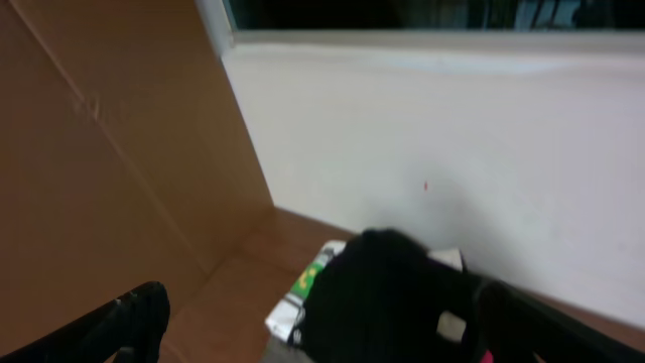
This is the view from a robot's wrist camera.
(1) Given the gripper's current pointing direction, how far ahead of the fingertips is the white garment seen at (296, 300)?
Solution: 275 millimeters
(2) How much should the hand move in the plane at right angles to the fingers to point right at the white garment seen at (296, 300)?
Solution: 40 millimeters to the left, 287 millimeters down
